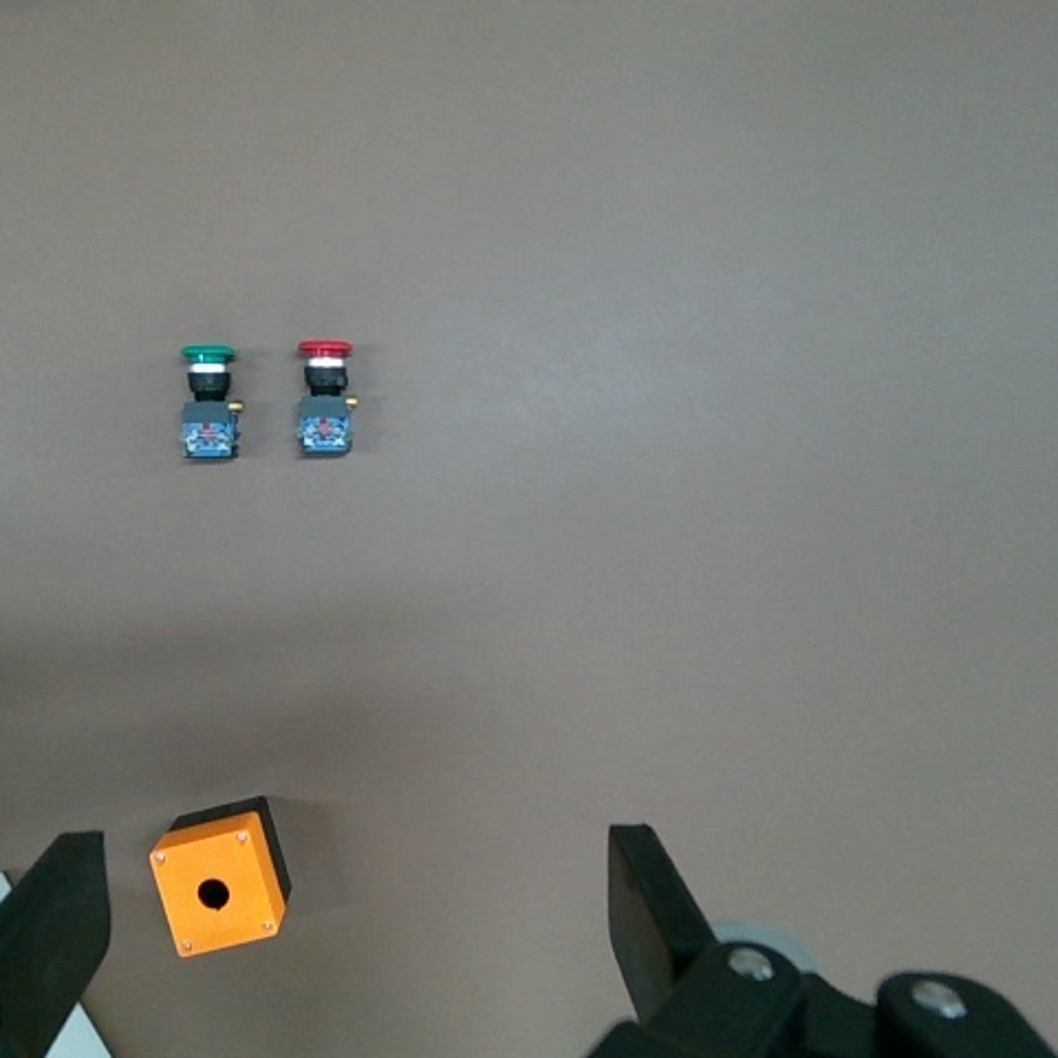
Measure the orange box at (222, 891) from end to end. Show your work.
Physical size ≈ 8.6 cm
Edges: (203, 820), (237, 944)
Size in pixels = sqrt((237 - 203)^2 + (944 - 820)^2) = 129 px
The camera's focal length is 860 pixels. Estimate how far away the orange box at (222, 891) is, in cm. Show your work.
Depth = focal length * physical size / size in pixels = 860 * 8.6 / 129 = 57.3 cm
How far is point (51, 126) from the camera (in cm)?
60.6
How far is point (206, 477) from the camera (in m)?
0.623
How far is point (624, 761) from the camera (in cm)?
63.3
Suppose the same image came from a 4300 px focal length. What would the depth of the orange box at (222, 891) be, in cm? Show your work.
Depth = focal length * physical size / size in pixels = 4300 * 8.6 / 129 = 286.7 cm
